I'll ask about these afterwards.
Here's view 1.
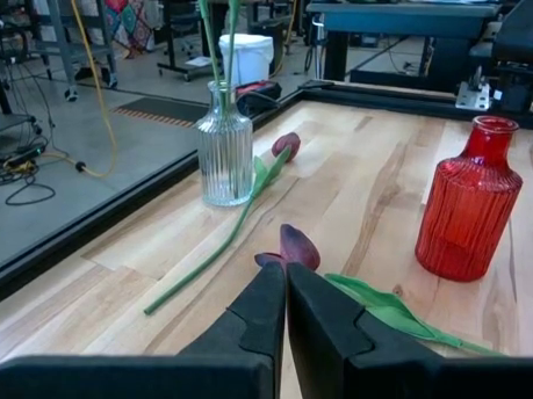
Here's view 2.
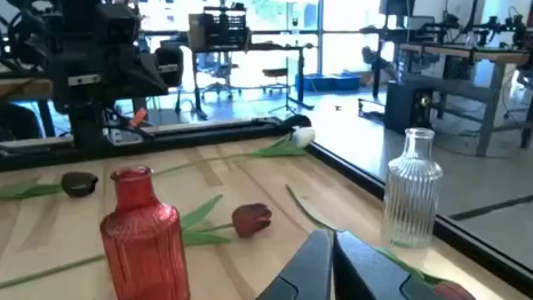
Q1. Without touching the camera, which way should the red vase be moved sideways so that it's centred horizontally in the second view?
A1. Right

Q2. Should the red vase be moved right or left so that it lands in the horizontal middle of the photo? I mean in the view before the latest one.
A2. Left

